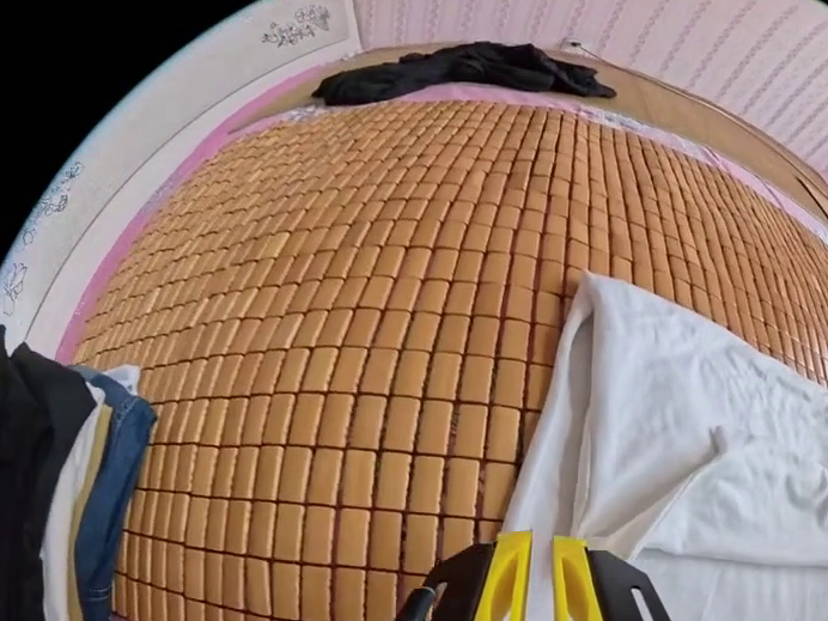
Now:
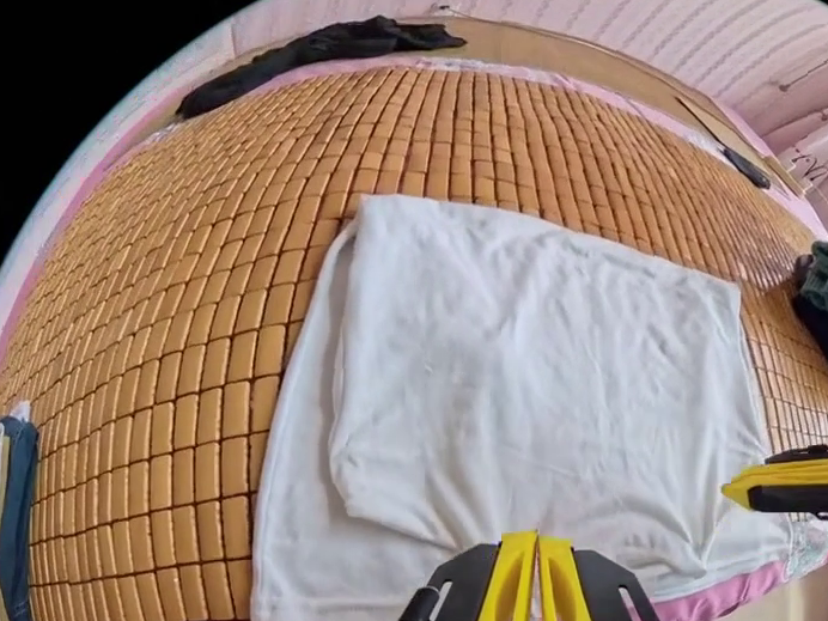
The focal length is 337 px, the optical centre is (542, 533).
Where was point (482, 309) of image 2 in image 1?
[701, 429]
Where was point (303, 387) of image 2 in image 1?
[547, 475]
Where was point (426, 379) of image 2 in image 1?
[656, 493]
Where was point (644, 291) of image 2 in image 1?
[802, 416]
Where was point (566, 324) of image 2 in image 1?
[755, 454]
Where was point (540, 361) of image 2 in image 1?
[736, 488]
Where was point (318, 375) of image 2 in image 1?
[563, 466]
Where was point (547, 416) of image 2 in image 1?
[737, 540]
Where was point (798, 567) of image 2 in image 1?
out of view
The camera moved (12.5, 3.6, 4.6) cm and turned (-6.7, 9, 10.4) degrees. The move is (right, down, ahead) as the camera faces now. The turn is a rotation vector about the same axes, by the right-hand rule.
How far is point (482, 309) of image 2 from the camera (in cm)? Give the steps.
In image 1: (701, 429)
Lens distortion: too large to triangulate
Depth by eye ≈ 24.0 cm
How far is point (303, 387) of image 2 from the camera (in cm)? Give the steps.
In image 1: (547, 475)
Lens distortion: too large to triangulate
Depth by eye ≈ 19.1 cm
